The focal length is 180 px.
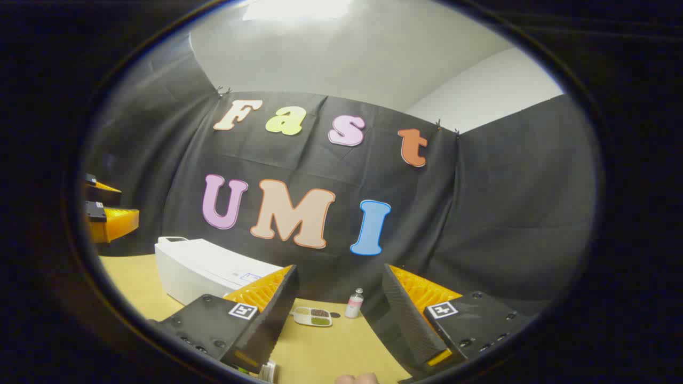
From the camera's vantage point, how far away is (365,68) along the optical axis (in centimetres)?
140.5

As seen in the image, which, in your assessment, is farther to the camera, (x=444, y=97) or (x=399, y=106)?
(x=399, y=106)

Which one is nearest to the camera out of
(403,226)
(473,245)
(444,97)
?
(473,245)

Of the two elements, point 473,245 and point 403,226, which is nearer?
point 473,245

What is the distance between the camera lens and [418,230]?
2.669ft

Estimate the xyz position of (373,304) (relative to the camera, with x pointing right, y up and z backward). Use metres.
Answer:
(0.172, -0.681, -0.749)

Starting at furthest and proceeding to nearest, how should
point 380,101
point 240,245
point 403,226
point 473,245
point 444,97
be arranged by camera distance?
1. point 380,101
2. point 444,97
3. point 403,226
4. point 240,245
5. point 473,245

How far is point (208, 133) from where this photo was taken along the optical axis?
0.785 m

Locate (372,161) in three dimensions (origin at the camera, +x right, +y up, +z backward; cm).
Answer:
(15.6, 20.5, -87.2)

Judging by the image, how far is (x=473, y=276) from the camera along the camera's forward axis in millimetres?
510

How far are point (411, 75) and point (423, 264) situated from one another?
6.998 ft

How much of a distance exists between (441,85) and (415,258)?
2.114 metres

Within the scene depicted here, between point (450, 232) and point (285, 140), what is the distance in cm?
105.6

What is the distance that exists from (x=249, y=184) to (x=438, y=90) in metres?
2.186

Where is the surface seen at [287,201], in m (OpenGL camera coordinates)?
(-0.256, -0.033, -0.773)

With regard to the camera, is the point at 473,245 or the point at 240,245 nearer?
the point at 473,245

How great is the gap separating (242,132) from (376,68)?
65.30 inches

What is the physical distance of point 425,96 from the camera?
1.655m

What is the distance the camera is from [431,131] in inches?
38.11

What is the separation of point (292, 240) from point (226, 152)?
67.3cm

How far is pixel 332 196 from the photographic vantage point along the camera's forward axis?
80.8cm

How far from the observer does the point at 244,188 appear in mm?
759

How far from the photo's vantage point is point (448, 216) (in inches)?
32.50
